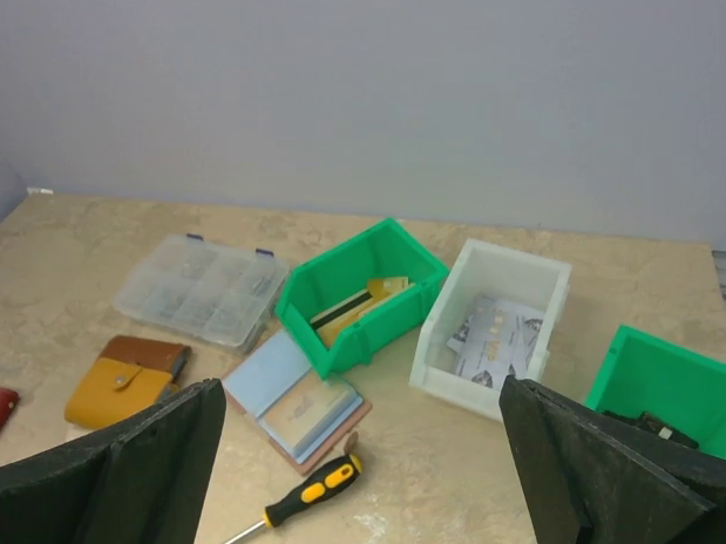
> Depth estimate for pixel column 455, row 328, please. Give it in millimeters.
~596 mm.
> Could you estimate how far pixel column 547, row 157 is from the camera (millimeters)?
~619 mm.
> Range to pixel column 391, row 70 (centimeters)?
~59.1 cm.
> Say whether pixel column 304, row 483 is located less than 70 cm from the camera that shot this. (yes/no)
Yes.
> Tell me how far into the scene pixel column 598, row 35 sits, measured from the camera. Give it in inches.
~19.8 in.
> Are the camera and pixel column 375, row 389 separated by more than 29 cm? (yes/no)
Yes.
